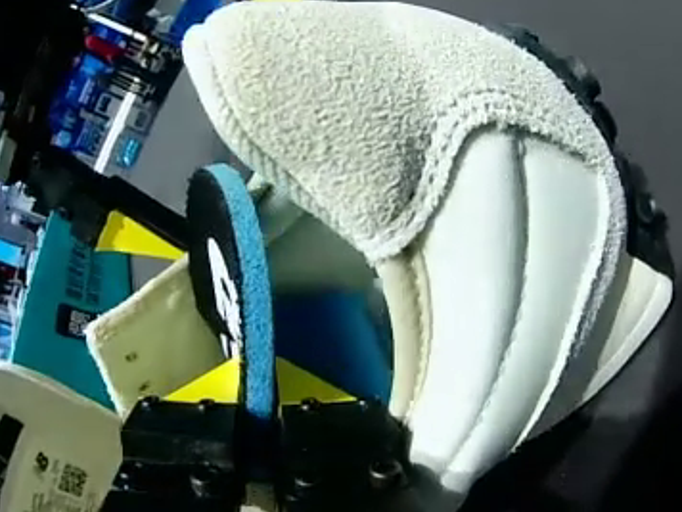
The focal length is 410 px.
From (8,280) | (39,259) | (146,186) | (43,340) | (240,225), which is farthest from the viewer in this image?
(8,280)

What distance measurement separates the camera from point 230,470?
6.3 cm

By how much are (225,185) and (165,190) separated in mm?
476

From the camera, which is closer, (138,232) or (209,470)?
(209,470)

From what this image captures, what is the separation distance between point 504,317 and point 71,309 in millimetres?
468

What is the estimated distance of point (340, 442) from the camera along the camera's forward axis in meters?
0.07

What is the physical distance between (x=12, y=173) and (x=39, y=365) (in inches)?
10.66

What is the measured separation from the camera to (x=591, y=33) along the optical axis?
12.7cm

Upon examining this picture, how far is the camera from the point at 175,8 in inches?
69.61

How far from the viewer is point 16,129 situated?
4.67 inches

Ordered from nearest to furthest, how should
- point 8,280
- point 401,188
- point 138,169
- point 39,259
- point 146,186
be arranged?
point 401,188 → point 39,259 → point 146,186 → point 138,169 → point 8,280

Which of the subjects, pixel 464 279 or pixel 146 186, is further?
pixel 146 186

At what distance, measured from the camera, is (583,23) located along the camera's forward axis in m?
0.13

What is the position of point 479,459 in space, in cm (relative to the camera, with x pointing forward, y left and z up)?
(7.2, -2.9, -4.1)

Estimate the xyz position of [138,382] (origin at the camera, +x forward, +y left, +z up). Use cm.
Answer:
(10.5, 5.8, -3.9)

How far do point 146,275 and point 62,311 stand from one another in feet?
0.40

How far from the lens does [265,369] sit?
0.09 meters

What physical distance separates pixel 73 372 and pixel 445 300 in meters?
0.39

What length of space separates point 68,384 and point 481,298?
0.39 metres

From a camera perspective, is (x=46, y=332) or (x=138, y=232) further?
(x=46, y=332)

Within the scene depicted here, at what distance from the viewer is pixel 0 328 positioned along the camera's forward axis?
3.67 metres

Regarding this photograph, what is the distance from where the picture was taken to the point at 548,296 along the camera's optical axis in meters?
0.06

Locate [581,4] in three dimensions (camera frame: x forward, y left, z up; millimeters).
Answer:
(130, -112, 104)
